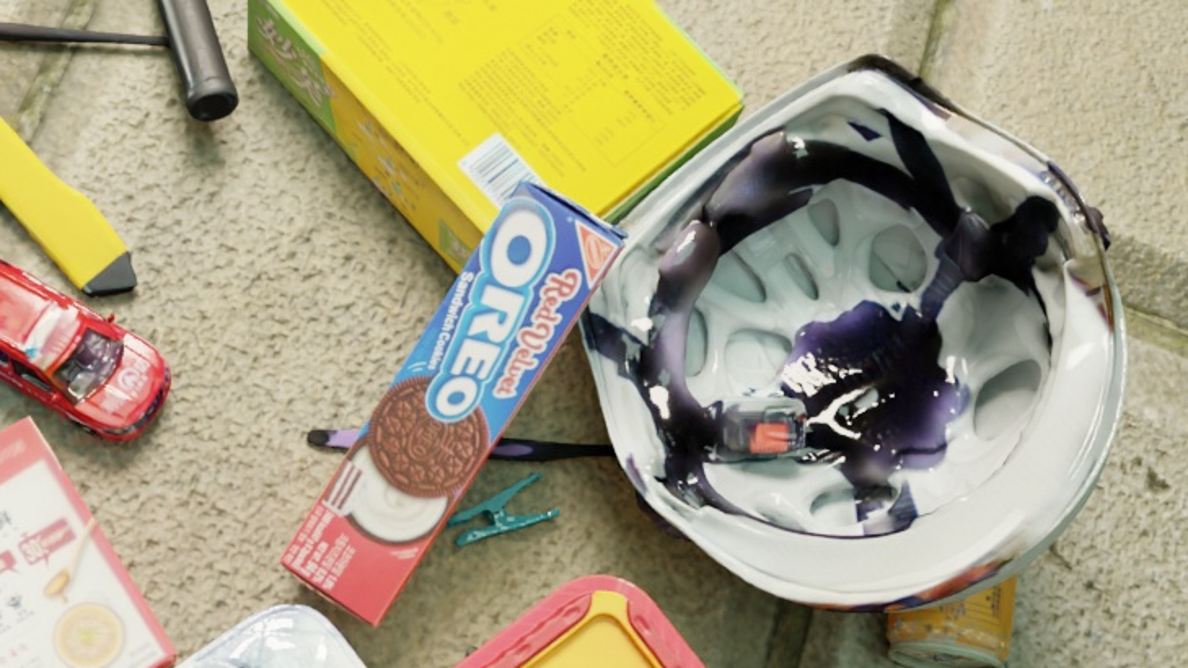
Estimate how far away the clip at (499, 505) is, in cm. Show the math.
Opposite edges: (448, 524), (541, 478)
True span parallel to the image plane ≈ 5.1 cm
Span in pixels = sqrt((541 - 448)^2 + (524 - 478)^2) = 104 px
Focal length ≈ 1500 px
Distance from the camera = focal length * true span / span in pixels = 1500 * 5.1 / 104 = 73.6 cm
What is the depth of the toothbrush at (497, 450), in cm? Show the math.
Opposite edges: (306, 438), (613, 454)
True span parallel to the image plane ≈ 15.3 cm
Span in pixels = sqrt((613 - 306)^2 + (454 - 438)^2) = 307 px
Distance from the camera = focal length * true span / span in pixels = 1500 * 15.3 / 307 = 74.8 cm
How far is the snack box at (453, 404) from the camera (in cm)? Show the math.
Opposite edges: (565, 198), (309, 584)
True span parallel to the image plane ≈ 20.9 cm
Span in pixels = sqrt((565 - 309)^2 + (584 - 198)^2) = 463 px
Distance from the camera = focal length * true span / span in pixels = 1500 * 20.9 / 463 = 67.7 cm
